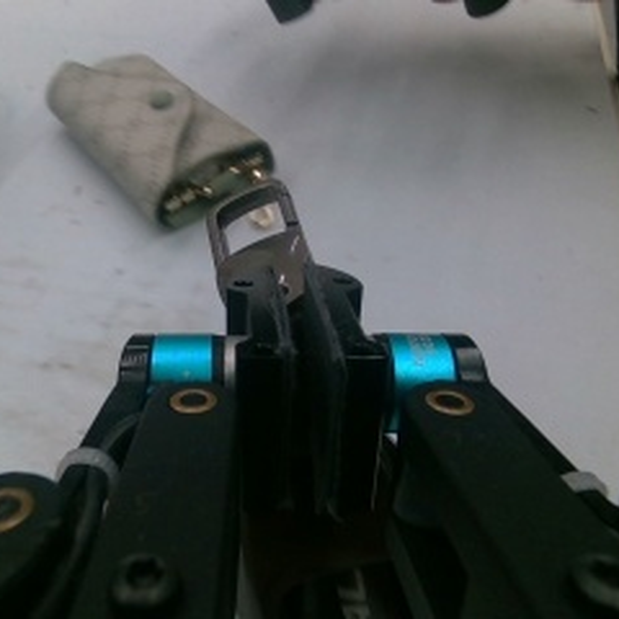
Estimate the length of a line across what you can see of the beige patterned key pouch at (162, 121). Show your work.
Real size ≈ 5.1 cm
Endpoints: (110, 174), (192, 92)
Size in pixels = √((192 - 110)² + (174 - 92)²) = 116 px
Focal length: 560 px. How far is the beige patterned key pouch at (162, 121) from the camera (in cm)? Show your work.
Depth = focal length · real size / size in pixels = 560 · 5.1 / 116 = 24.6 cm
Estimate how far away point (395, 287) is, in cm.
21.2
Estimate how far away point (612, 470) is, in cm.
16.4
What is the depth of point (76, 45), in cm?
34.7
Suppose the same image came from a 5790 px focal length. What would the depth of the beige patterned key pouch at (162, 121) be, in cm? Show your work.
Depth = focal length · real size / size in pixels = 5790 · 5.1 / 116 = 254.6 cm
